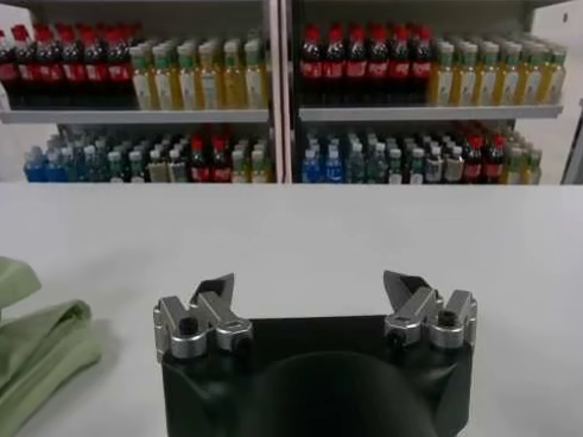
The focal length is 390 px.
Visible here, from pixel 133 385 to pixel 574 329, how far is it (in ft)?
1.062

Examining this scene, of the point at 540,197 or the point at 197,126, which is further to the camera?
the point at 197,126

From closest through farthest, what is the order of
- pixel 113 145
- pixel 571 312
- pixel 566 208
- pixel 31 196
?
1. pixel 571 312
2. pixel 566 208
3. pixel 31 196
4. pixel 113 145

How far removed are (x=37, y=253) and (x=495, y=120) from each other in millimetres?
1592

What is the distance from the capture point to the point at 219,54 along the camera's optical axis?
4.330 ft

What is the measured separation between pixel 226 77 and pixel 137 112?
0.309 m

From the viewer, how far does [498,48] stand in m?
1.208

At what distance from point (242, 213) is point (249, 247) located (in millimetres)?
80

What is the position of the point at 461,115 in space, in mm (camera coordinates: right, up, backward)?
(563, 340, -1268)

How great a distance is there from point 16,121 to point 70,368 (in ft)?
4.603

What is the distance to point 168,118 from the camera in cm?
132.6

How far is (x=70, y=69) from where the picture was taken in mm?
1303

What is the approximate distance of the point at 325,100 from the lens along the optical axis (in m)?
1.310

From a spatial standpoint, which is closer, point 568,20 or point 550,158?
point 568,20

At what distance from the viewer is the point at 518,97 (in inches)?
49.70

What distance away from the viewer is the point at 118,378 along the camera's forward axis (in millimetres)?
267

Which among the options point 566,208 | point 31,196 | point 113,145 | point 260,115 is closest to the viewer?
point 566,208

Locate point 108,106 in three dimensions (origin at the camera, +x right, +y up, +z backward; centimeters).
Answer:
(-60.4, 37.1, -134.9)

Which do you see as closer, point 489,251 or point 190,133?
point 489,251

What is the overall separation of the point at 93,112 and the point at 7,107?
1.056 ft

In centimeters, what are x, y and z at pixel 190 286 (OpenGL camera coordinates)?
(-8.8, -6.0, -35.3)

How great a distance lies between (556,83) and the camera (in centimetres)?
123.3

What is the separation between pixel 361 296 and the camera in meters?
0.334
